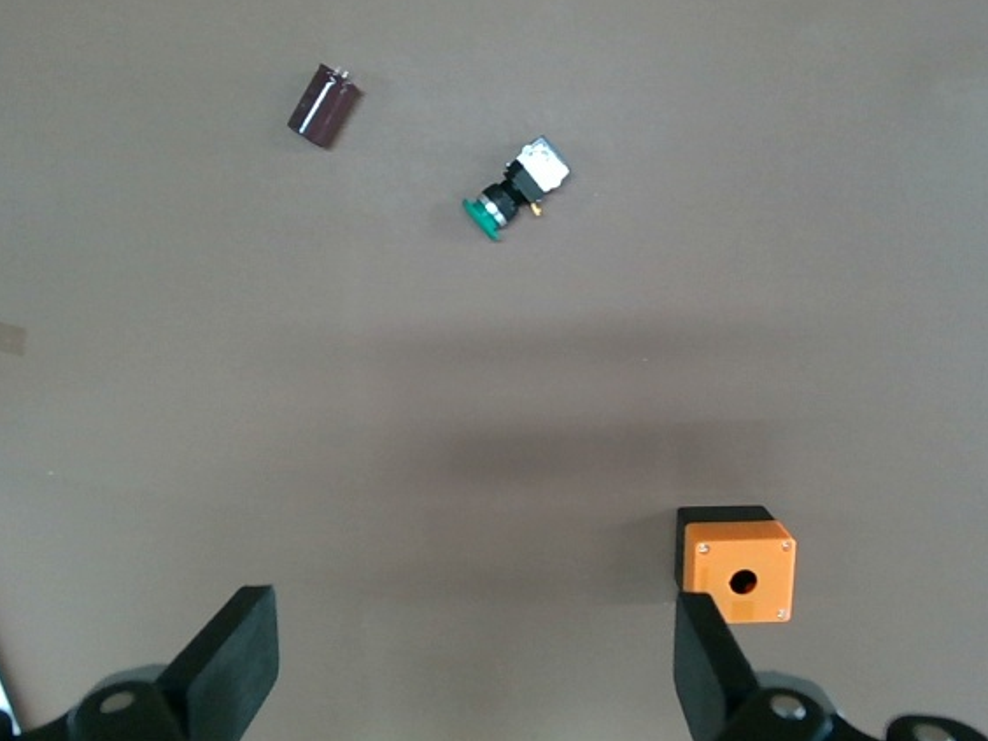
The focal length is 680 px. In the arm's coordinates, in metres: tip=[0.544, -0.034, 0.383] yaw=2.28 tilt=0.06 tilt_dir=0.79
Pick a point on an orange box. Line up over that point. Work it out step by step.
Orange box: pixel (738, 552)
Spot straight below the gripper: (505, 349)
Error right in the picture ≈ 0.175 m
Error up in the picture ≈ -0.152 m
Picture right, in the arm's axes = (cos(yaw), sin(yaw)) = (cos(2.28), sin(2.28)) = (-0.651, 0.759)
Picture up, in the arm's axes = (-sin(yaw), cos(yaw)) = (-0.759, -0.651)
Move = error right * picture right + error up * picture up = 0.175 * (-0.651, 0.759) + (-0.152) * (-0.759, -0.651) = (0.001, 0.232) m
Goal = tip + move = (0.544, -0.034) + (0.001, 0.232) = (0.545, 0.198) m
Length of the move = sqrt(0.001^2 + 0.232^2) = 0.232 m
Lined up already (within 0.02 m)? 0.232 >= 0.02, so no
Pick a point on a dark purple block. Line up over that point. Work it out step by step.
Dark purple block: pixel (330, 100)
Spot straight below the gripper: (505, 349)
Error right in the picture ≈ -0.121 m
Error up in the picture ≈ 0.186 m
Picture right, in the arm's axes = (cos(yaw), sin(yaw)) = (cos(2.28), sin(2.28)) = (-0.651, 0.759)
Picture up, in the arm's axes = (-sin(yaw), cos(yaw)) = (-0.759, -0.651)
Move = error right * picture right + error up * picture up = -0.121 * (-0.651, 0.759) + 0.186 * (-0.759, -0.651) = (-0.062, -0.213) m
Goal = tip + move = (0.544, -0.034) + (-0.062, -0.213) = (0.482, -0.247) m
Length of the move = sqrt((-0.062)^2 + (-0.213)^2) = 0.222 m
Lined up already (within 0.02 m)? 0.222 >= 0.02, so no
